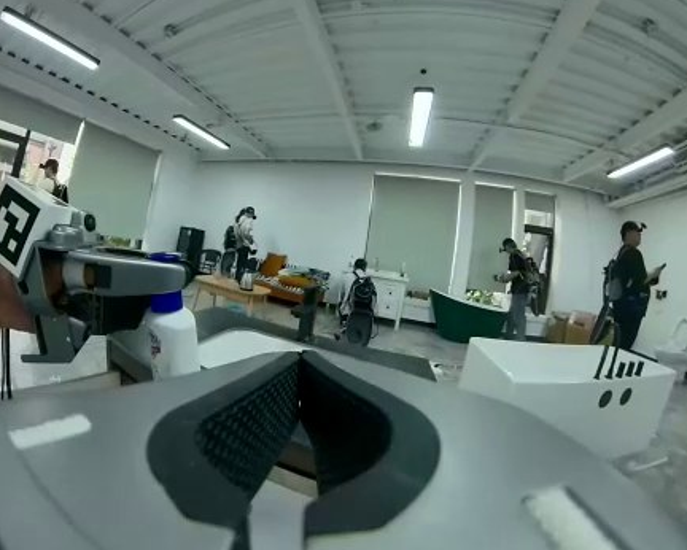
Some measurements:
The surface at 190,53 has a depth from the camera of 5.0 feet.
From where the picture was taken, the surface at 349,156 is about 13.2 feet away.
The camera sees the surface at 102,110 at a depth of 7.2 feet.
